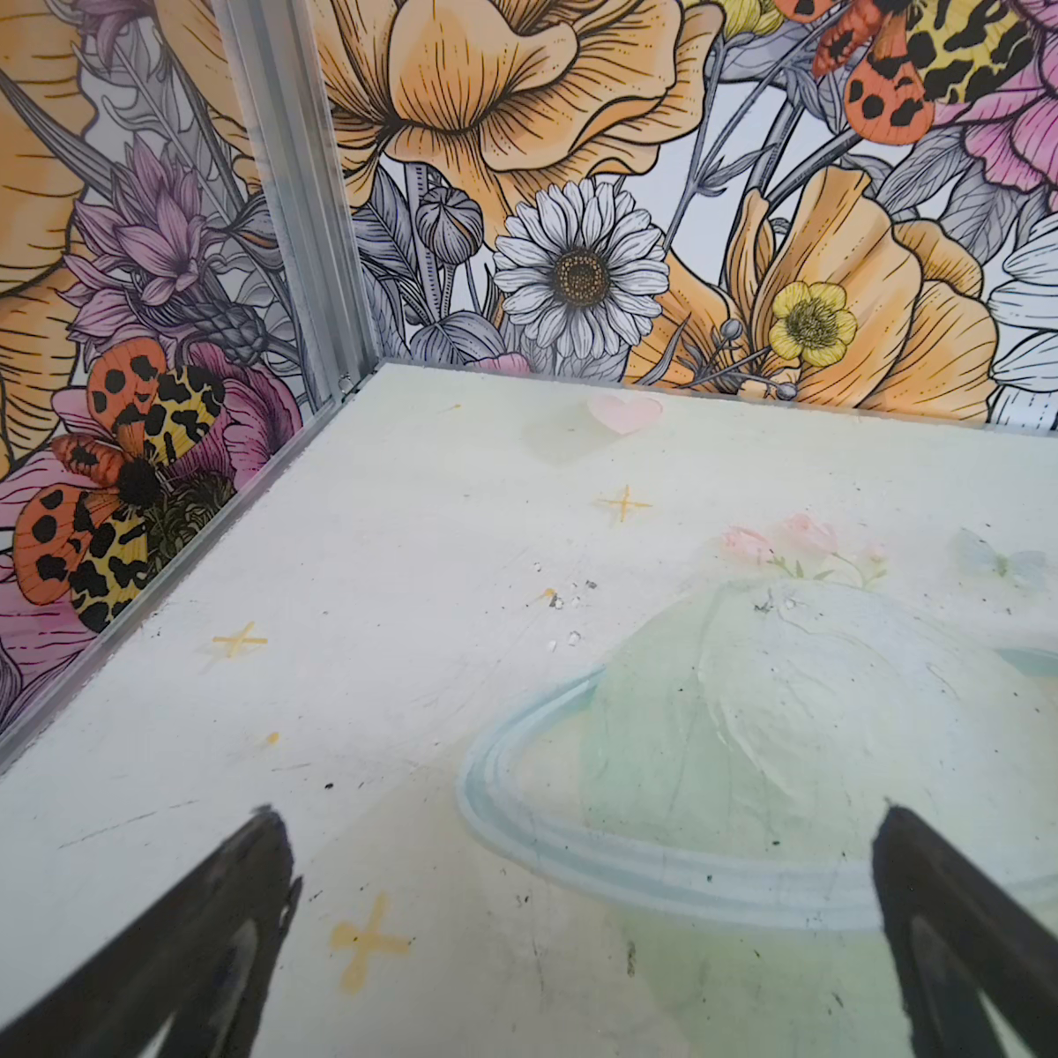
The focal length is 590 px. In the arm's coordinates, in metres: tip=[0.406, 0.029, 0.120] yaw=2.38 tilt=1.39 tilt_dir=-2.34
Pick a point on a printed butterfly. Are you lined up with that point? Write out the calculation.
Printed butterfly: at (80, 534)
Where the gripper would land if lowered vertically: below the image
Error right in the image ≈ -0.255 m
Error up in the image ≈ 0.195 m
Image right, in the arm's axes = (cos(yaw), sin(yaw)) = (cos(2.38), sin(2.38)) = (-0.724, 0.690)
Image up, in the arm's axes = (-sin(yaw), cos(yaw)) = (-0.690, -0.724)
Move = error right × image right + error up × image up = -0.255 × (-0.724, 0.690) + 0.195 × (-0.690, -0.724) = (0.050, -0.317) m
Goal = tip + move = (0.406, 0.029) + (0.050, -0.317) = (0.456, -0.288) m
Length of the move = √(0.050² + (-0.317)²) = 0.321 m
Lined up (within 0.02 m)? 0.321 ≥ 0.02, so no
